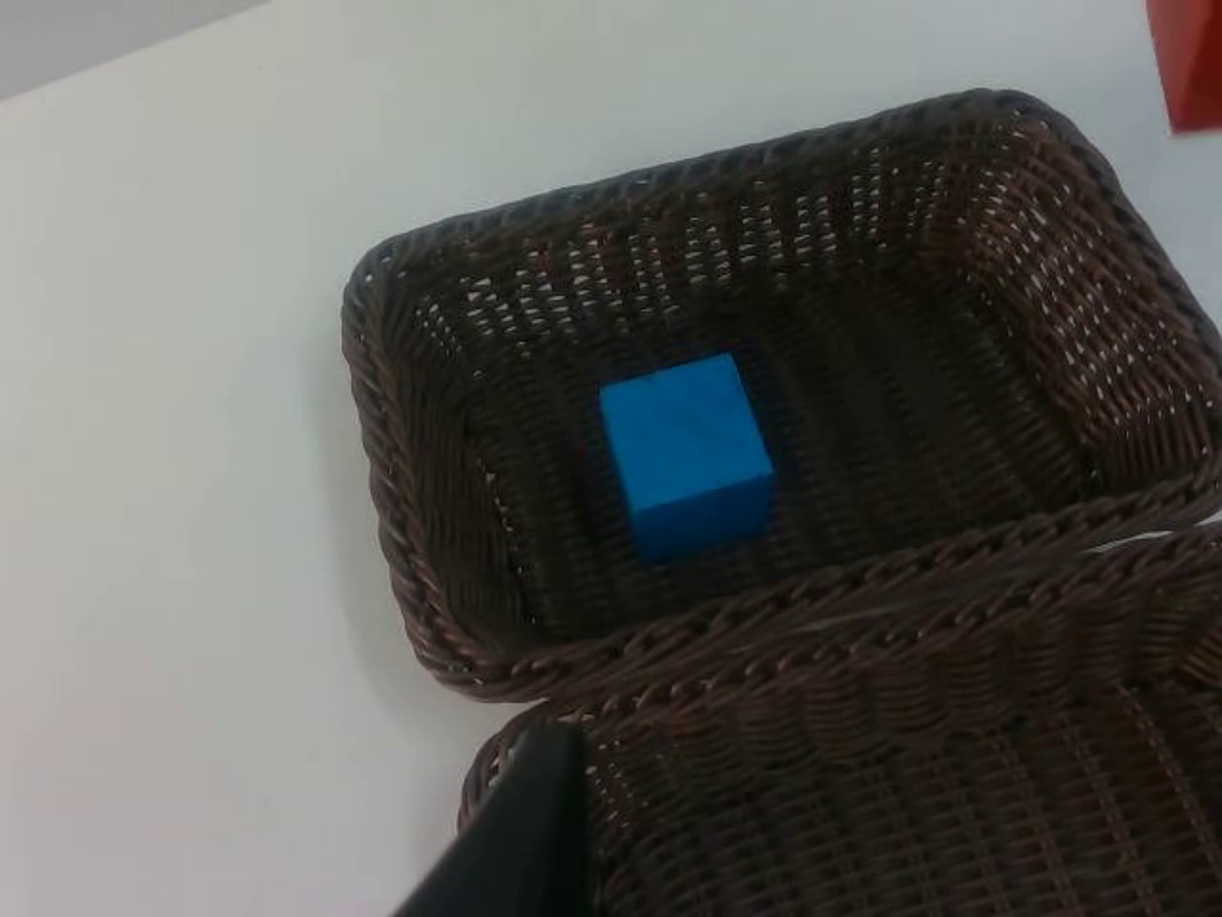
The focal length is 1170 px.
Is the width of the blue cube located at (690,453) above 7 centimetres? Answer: no
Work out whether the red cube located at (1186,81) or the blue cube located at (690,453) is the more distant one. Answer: the blue cube
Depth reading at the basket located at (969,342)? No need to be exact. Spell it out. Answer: forty-eight centimetres
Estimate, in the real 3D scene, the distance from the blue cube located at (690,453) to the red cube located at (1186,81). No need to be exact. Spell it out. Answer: eighteen centimetres
